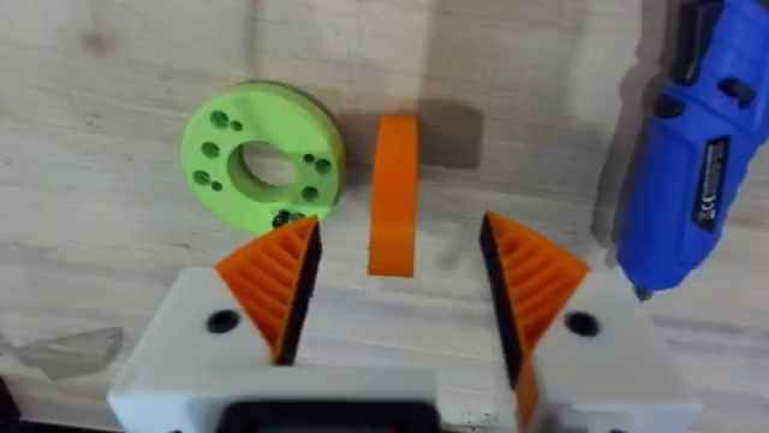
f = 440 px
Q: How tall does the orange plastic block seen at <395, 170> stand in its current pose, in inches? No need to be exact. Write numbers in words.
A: Three inches.
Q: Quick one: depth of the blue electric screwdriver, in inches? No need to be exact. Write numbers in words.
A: Eight inches.
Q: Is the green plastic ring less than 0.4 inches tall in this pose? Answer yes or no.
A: No.
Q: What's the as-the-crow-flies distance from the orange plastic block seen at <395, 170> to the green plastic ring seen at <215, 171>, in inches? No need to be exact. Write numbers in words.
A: Four inches.
